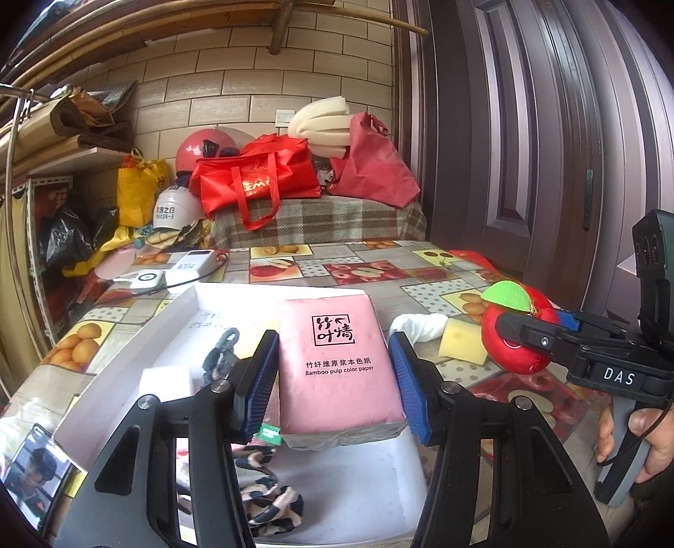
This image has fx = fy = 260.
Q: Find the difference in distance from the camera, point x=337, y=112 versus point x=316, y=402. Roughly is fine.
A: by 69cm
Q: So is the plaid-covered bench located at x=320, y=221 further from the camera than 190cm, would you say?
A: no
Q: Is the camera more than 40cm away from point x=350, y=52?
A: yes
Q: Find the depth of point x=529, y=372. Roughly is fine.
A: Somewhere near 13cm.
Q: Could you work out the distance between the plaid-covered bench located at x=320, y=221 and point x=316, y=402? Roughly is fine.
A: Close to 78cm.
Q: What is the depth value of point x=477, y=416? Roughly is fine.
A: Looks like 6cm.
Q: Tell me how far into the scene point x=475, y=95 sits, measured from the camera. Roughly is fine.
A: Maybe 75cm.
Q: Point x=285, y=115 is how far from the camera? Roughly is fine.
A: 98cm from the camera.
